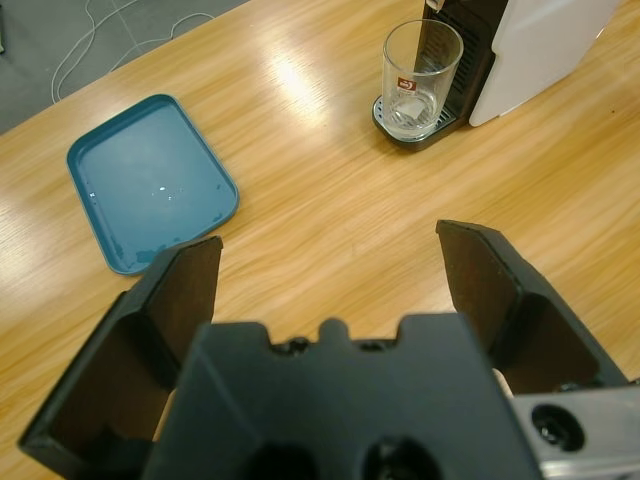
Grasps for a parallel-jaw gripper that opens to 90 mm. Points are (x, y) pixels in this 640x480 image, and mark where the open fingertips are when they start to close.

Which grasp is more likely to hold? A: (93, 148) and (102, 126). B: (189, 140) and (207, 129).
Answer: B

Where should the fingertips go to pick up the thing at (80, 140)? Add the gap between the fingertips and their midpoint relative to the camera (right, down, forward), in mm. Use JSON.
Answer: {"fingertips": [[196, 150], [214, 139]], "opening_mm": 27, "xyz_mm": [-159, -150, 391]}

